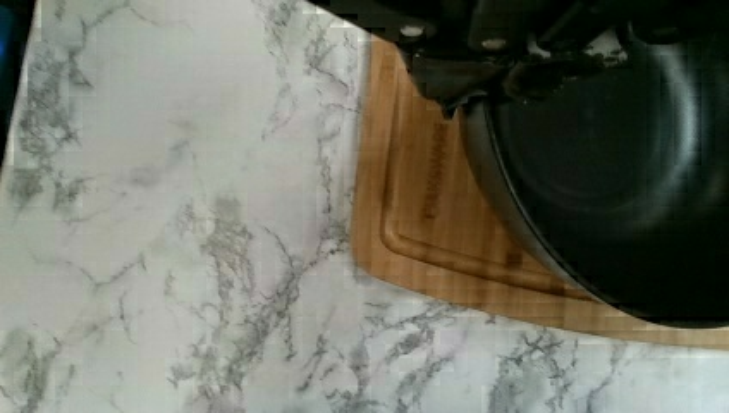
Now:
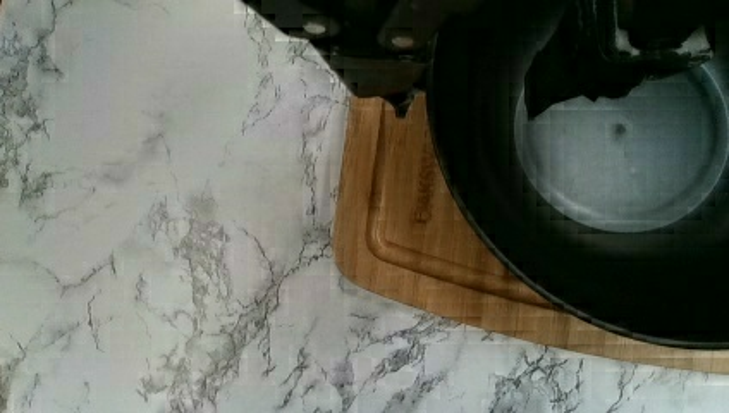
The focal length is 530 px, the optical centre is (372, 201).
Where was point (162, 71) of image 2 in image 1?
[187, 83]
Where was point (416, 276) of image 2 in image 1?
[426, 266]
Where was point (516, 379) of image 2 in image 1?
[518, 358]
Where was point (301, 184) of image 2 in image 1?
[318, 186]
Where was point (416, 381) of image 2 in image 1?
[426, 362]
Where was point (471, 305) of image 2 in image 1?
[476, 291]
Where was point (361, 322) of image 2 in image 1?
[375, 310]
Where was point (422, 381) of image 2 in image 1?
[431, 362]
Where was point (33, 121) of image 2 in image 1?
[65, 131]
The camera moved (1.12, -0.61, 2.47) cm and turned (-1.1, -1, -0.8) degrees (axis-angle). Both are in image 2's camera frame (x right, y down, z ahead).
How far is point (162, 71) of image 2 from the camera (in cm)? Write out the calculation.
In image 1: (187, 83)
Lens distortion: small
Without the rotation = (187, 83) rotated by (1.1, 1, 0.8) degrees = (198, 70)
Parallax in x = 198 − 162 = 36 px
Pixels from centre = 198 − 372 = -174 px
Depth = (focal length × move right − pixels from centre × move ahead) / parallax = (530 × 1.12 − (-174) × 2.47) / 36 = (593.6 − (-429.78)) / 36 = 1023.38 / 36 = 28.4 cm
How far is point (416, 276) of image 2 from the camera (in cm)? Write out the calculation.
In image 1: (426, 266)
Lens distortion: small
Without the rotation = (426, 266) rotated by (1.1, 1, 0.8) degrees = (434, 257)
Parallax in y = 257 − 276 = -19 px
Pixels from centre = 257 − 201 = 56 px
Depth = (focal length × move down − pixels from centre × move ahead) / parallax = (530 × (-0.61) − 56 × 2.47) / (-19) = (-323.3 − 138.32) / (-19) = -461.62 / (-19) = 24.3 cm
